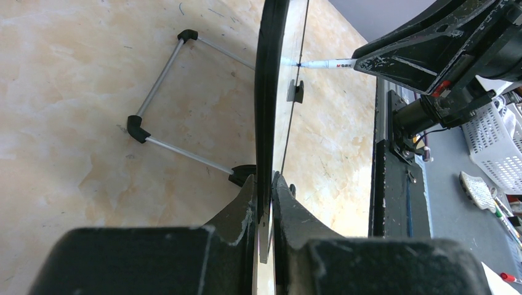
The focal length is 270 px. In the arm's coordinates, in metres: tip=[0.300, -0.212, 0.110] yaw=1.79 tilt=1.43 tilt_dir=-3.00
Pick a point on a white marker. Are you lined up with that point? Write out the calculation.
White marker: pixel (338, 62)
Spot straight below the gripper: (202, 224)
Offset right in the picture: about 0.091 m
Offset up in the picture: about 0.157 m
Picture right, in the arm's axes = (cos(yaw), sin(yaw)) = (cos(1.79), sin(1.79)) = (-0.217, 0.976)
Picture up, in the arm's axes = (-sin(yaw), cos(yaw)) = (-0.976, -0.217)
Move = offset right * picture right + offset up * picture up = 0.091 * (-0.217, 0.976) + 0.157 * (-0.976, -0.217) = (-0.173, 0.055) m
Target = tip + move = (0.300, -0.212) + (-0.173, 0.055) = (0.127, -0.157) m
Length of the move = sqrt((-0.173)^2 + 0.055^2) = 0.182 m
Lined up (within 0.02 m)? 0.182 >= 0.02, so no
